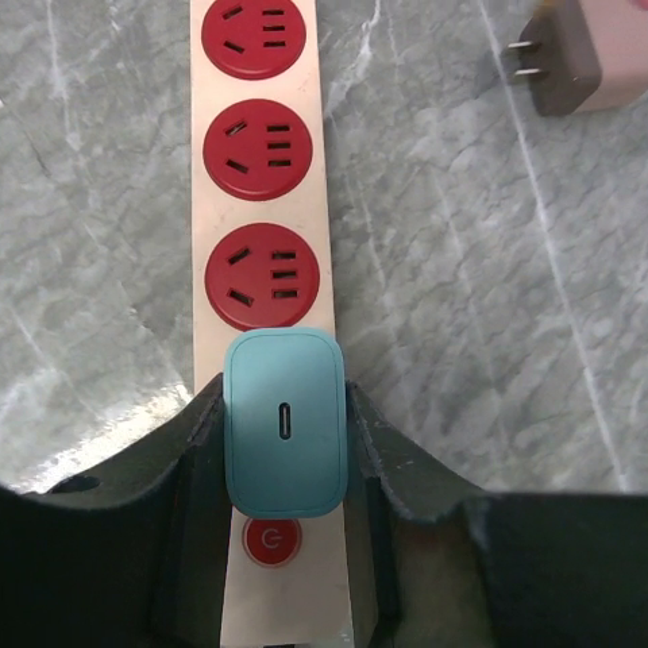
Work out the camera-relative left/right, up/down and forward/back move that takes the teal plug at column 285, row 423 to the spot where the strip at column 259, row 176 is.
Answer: left by 0.011 m, then up by 0.071 m, then forward by 0.044 m
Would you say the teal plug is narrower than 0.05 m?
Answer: yes
